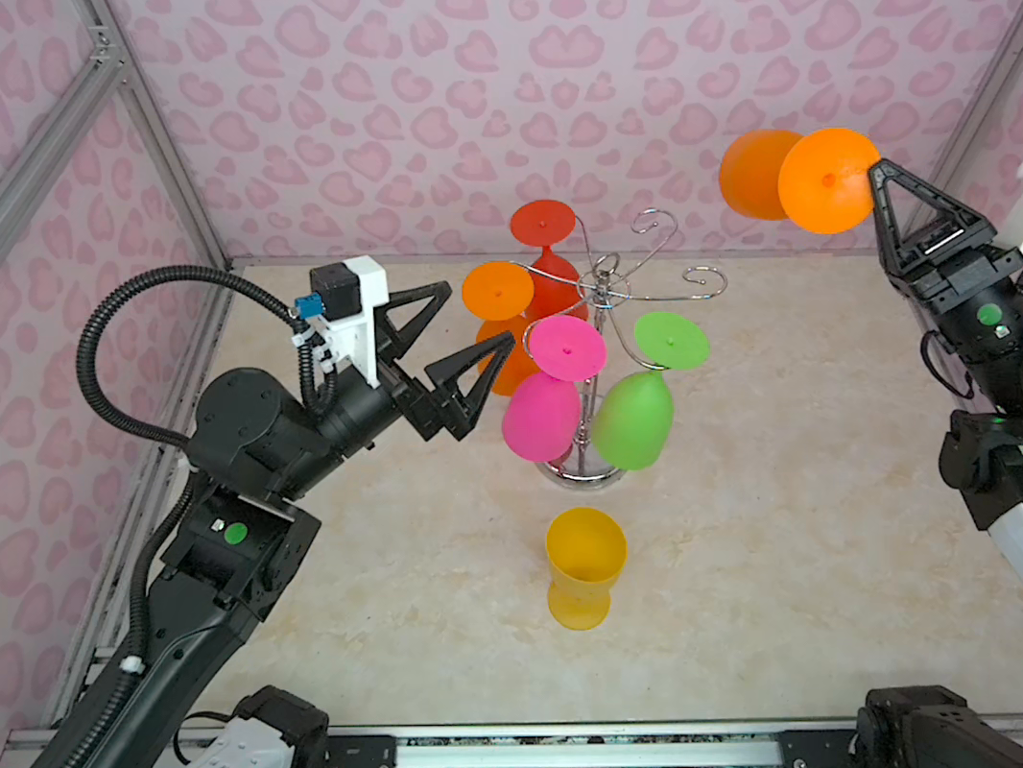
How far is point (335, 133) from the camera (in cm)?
107.8
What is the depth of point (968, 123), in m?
1.054
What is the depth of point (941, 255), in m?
0.497
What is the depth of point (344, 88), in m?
1.023
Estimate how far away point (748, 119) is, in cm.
106.5
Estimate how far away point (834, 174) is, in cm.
51.7
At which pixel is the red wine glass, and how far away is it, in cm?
(545, 224), 81.5 cm
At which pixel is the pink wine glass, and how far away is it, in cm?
(567, 351), 68.9 cm
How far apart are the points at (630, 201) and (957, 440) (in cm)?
72.1
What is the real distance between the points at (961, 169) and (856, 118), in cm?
19.3
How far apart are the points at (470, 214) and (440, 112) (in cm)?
19.7
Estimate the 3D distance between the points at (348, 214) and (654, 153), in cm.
50.7
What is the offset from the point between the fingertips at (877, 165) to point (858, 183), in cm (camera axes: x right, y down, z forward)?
-1.2, 1.2, 0.4
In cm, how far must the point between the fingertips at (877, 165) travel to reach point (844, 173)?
2.3
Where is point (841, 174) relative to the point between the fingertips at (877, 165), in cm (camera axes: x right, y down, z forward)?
-2.5, 0.5, 0.3
